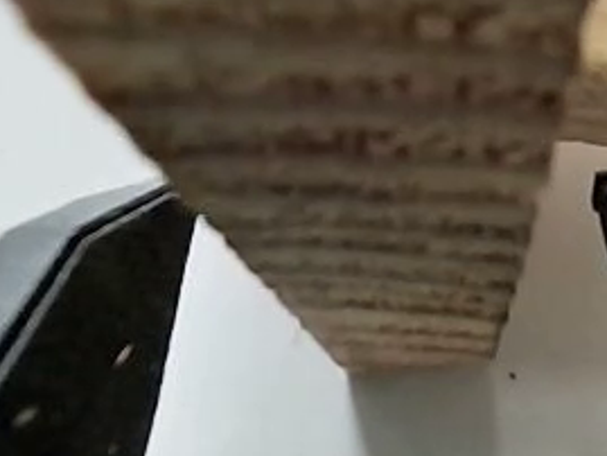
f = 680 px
- The spot at pixel (39, 362) is less than 3cm from camera, true?
A) Yes B) No
- B
- Tell me the distance from the viewpoint to the spot at pixel (393, 418).
A) 7cm B) 11cm C) 5cm
- B
- depth of the spot at pixel (416, 238)
A) 7cm B) 3cm
- A
- What's the distance to the spot at pixel (508, 414) from the camera position?
A) 11cm B) 16cm
- A
- Could you check which is nearer to the camera, the spot at pixel (118, 402) or the spot at pixel (441, 125)?
A) the spot at pixel (441, 125) B) the spot at pixel (118, 402)
- A
- does the spot at pixel (398, 452) sit further than 5cm away from the lens
A) No B) Yes
- B
- Estimate the real-world distance between the spot at pixel (118, 402) and the spot at pixel (508, 414).
A) 32cm B) 10cm C) 6cm D) 18cm
- C
